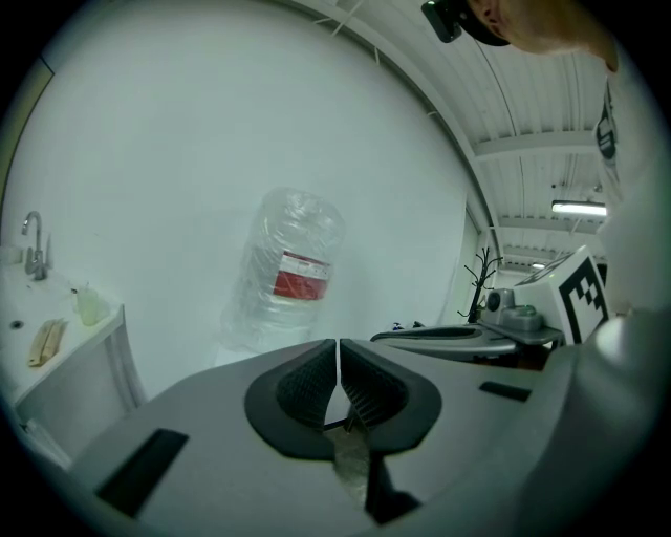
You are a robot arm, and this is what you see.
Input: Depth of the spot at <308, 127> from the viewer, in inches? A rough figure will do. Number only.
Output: 21
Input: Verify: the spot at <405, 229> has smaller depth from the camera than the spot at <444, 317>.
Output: yes
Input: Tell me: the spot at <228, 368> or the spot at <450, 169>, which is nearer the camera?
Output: spot at <228, 368>
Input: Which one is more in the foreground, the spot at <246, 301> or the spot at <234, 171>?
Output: spot at <246, 301>
